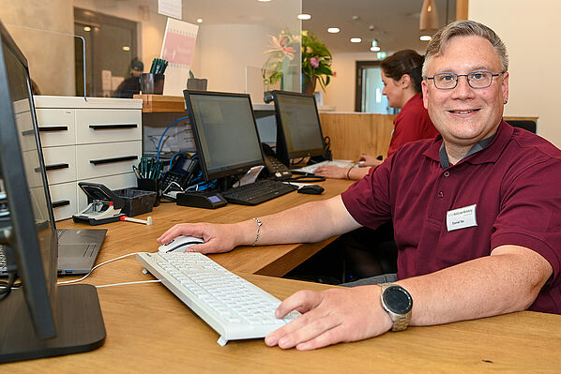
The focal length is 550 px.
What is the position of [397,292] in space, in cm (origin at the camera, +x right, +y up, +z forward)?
(19, -17, 87)

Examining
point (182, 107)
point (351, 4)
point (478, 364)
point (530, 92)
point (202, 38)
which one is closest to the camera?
point (478, 364)

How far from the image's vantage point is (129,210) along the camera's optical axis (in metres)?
1.73

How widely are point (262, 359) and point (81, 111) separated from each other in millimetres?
1270

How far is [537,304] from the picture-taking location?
118 cm

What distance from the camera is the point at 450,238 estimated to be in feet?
4.24

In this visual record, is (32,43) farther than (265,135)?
No

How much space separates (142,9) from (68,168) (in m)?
3.65

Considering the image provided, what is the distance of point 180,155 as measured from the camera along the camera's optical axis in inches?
86.5

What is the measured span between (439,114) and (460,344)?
0.71 meters

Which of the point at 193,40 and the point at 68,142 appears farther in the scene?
the point at 193,40

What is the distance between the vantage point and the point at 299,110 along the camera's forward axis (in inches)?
126

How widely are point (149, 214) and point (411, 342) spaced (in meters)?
1.18

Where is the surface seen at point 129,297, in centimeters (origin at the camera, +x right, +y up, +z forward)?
(-27, -20, 101)

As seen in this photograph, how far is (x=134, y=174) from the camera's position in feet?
6.73

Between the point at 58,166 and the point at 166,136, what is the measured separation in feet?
2.27

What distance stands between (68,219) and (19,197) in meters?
1.23

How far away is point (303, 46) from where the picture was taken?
4.19m

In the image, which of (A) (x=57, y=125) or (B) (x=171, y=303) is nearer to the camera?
(B) (x=171, y=303)

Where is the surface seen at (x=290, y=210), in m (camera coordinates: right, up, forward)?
(0.03, -0.07, 1.55)

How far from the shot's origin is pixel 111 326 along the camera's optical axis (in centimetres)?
87

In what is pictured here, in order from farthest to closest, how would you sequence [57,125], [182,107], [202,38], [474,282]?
[202,38] → [182,107] → [57,125] → [474,282]

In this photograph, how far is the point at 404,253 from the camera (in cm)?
147
